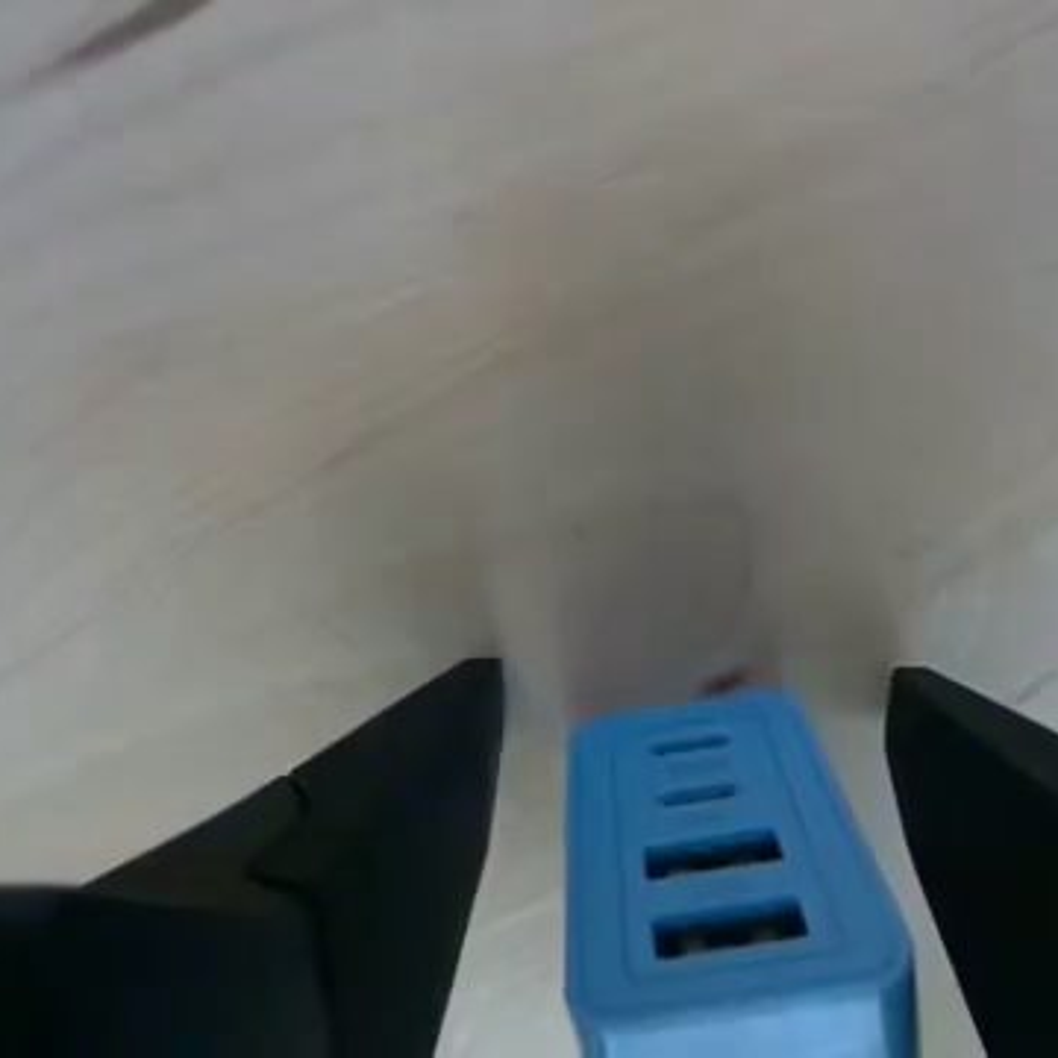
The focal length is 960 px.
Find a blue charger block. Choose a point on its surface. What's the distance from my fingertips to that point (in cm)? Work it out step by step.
Where the fingertips would meet: pixel (690, 705), depth ~ 11.0 cm
Blue charger block: pixel (742, 953), depth ~ 6.8 cm
Forward = object depth - fingertip depth = 6.8 - 11.0 = -4.2 cm
Right of the fingertips ~ 0.0 cm
Down from the fingertips ~ 1.1 cm
Total distance = sqrt(forward**2 + right**2 + down**2) = sqrt((-4.2)**2 + 0.0**2 + 1.1**2) = 4.3 cm
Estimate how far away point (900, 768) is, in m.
0.101
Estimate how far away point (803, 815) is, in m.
0.082
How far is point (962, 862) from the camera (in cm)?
8.7
